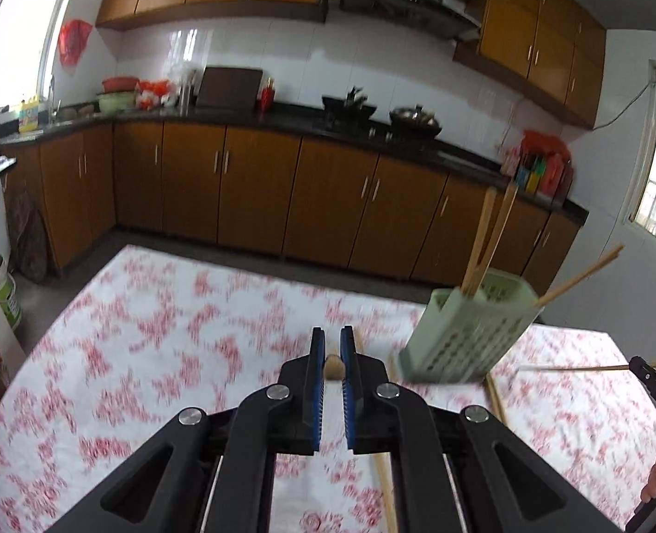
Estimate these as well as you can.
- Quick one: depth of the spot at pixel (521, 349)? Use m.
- 0.395 m
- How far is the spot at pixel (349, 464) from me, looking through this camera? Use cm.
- 21.1 cm
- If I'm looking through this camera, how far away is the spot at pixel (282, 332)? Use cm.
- 33.4 cm
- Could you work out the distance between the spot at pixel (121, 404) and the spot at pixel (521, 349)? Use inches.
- 22.3 in
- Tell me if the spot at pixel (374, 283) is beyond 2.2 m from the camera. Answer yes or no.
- no
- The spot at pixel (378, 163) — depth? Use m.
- 1.249 m
